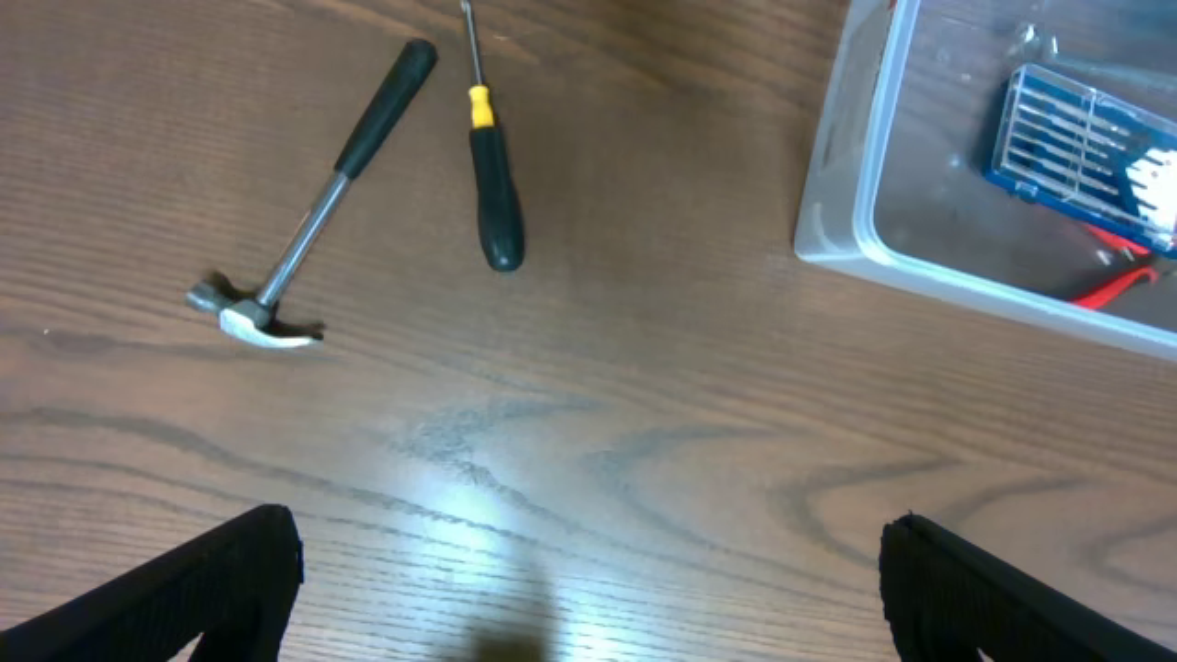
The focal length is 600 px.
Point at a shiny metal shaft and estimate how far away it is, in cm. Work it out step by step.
Position in the image: (328, 201)
Opposite edges: (262, 303), (344, 174)
Apparent size = sqrt((344 - 262)^2 + (303 - 174)^2) = 153 px
Physical size: about 8.1 cm
Depth = focal length * physical size / apparent size = 600 * 8.1 / 153 = 31.8 cm
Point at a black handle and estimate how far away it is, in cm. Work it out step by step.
Position in the image: (407, 76)
Opposite edges: (345, 176), (427, 43)
Apparent size = sqrt((427 - 345)^2 + (176 - 43)^2) = 156 px
Physical size: about 8.4 cm
Depth = focal length * physical size / apparent size = 600 * 8.4 / 156 = 32.3 cm
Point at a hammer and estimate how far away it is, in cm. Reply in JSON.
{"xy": [247, 309], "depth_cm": 30.8}
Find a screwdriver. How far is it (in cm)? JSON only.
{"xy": [501, 212], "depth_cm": 31.6}
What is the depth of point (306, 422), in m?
0.322
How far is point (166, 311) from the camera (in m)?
0.314
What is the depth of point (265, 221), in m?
0.318
